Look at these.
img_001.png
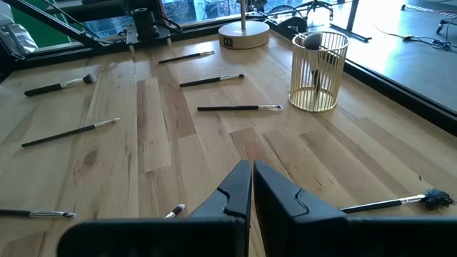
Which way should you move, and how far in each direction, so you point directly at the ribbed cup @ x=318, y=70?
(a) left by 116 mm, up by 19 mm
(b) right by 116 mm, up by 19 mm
b
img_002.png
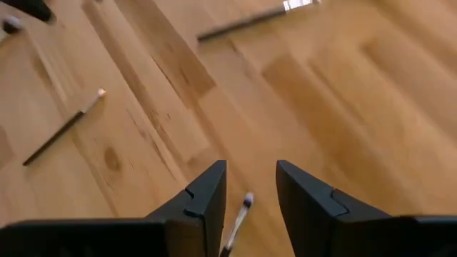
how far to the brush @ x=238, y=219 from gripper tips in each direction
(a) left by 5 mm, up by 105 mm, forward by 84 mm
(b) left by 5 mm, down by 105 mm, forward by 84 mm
b
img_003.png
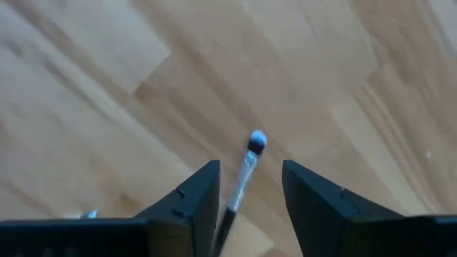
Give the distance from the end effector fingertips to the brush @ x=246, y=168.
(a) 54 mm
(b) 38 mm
b
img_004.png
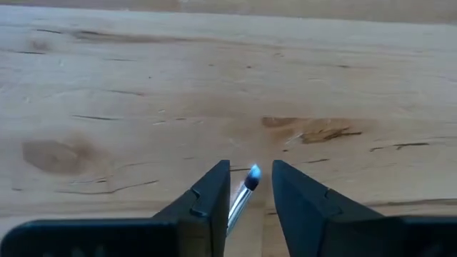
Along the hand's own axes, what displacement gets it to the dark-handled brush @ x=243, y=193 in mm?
left by 5 mm, down by 14 mm, forward by 1 mm
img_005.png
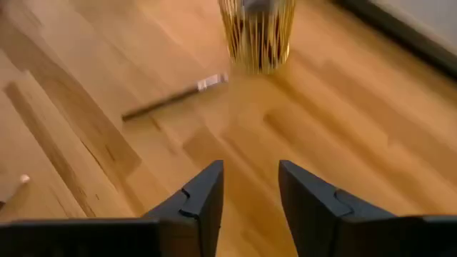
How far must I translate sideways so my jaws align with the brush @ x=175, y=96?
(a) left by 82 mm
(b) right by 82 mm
a
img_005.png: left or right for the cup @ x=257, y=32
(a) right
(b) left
a
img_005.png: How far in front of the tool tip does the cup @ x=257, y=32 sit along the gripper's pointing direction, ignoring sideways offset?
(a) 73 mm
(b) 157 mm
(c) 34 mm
b
